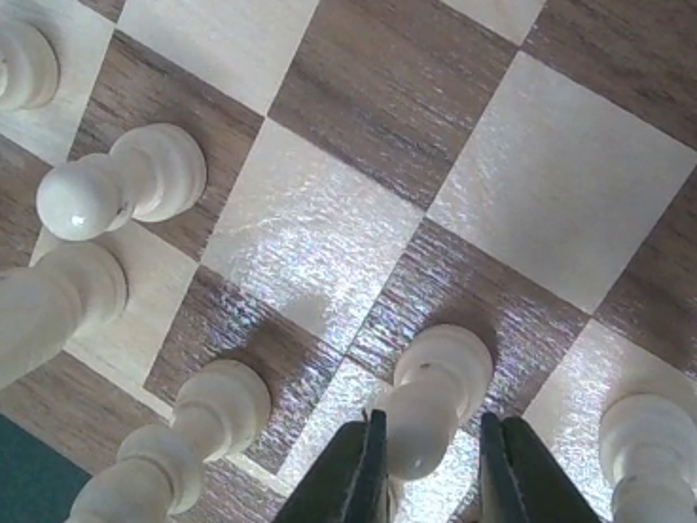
Q1. How do I reposition the tool tip sideways and up or down so it's aimed at the pale pawn seen at (150,177)? Use cm.
A1. Adjust 4.4 centimetres to the left and 2.4 centimetres up.

Q2. Depth to the pale pawn seen at (150,177), please. Use cm.
A2. The camera is 11.7 centimetres from the pale pawn seen at (150,177).

